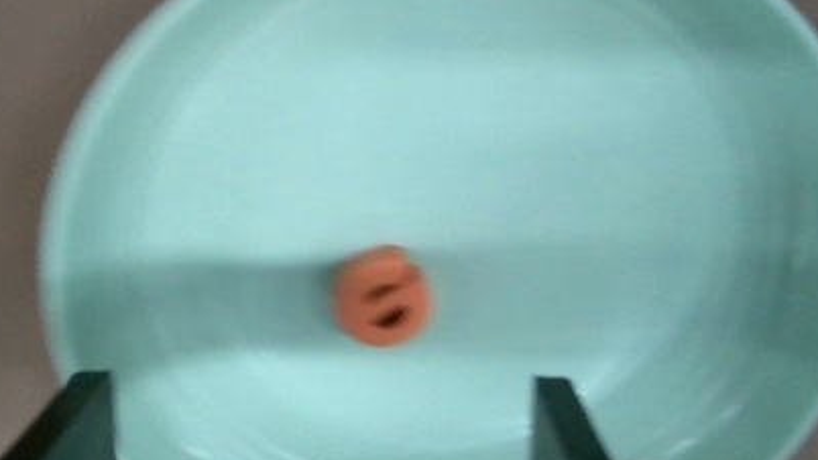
Q1. How far in the gripper's pointing direction does the green plate at pixel (536, 90) lie beyond the fingertips? Measure in inches.
A1. 1.4 inches

Q2. From the wrist camera, does the green plate at pixel (536, 90) show up left or right of the gripper?
A2. right

